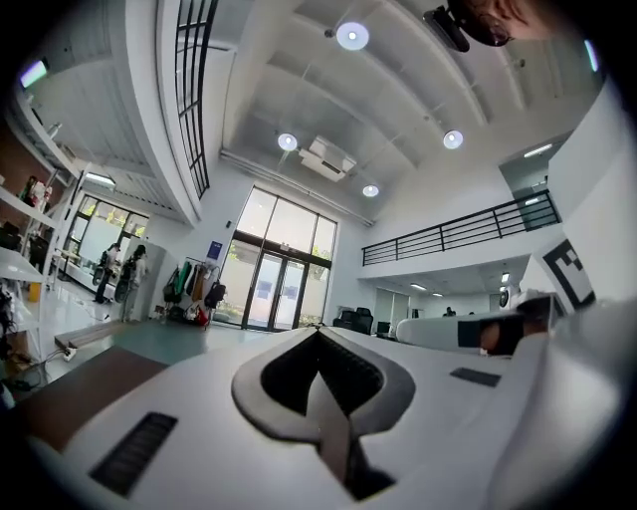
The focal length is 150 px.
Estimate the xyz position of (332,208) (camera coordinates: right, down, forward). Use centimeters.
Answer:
(65.8, -177.1, 566.5)

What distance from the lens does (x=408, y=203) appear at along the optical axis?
14.993ft

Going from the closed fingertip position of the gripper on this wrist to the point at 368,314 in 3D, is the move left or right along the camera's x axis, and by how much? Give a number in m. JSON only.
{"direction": "right", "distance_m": 1.085}

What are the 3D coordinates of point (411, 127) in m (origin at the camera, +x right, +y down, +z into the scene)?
(2.799, -3.733, 3.160)

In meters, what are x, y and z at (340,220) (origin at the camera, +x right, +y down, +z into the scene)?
(0.981, -1.325, 5.784)

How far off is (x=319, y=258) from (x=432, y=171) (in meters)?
4.91

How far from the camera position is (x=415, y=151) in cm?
387.0

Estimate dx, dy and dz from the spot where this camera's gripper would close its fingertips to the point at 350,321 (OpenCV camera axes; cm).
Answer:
(48.5, 89.6, 187.9)

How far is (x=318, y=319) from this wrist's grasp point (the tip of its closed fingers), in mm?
5238

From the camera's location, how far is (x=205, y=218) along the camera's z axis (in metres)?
3.42

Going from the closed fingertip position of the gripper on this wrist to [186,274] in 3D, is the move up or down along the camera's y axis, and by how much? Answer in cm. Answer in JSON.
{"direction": "down", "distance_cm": 40.2}

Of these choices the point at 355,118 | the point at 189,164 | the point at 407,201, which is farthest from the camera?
the point at 407,201

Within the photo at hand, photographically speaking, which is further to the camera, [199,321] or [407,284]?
[407,284]

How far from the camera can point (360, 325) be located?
1959 millimetres

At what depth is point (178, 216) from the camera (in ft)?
9.35

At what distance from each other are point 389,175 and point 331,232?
3.10m

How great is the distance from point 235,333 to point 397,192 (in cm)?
691.6

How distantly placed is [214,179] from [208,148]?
1034mm

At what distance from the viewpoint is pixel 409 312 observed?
671.1 centimetres

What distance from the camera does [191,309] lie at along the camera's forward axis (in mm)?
2689

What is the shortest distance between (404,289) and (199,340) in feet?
24.89

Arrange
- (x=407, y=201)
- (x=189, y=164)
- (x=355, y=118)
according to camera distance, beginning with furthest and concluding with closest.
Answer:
1. (x=407, y=201)
2. (x=355, y=118)
3. (x=189, y=164)

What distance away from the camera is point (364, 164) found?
4639 mm

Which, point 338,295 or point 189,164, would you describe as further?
point 338,295

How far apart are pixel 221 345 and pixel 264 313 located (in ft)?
6.00

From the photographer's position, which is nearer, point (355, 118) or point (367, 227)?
point (355, 118)

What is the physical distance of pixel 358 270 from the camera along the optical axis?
225.75 inches
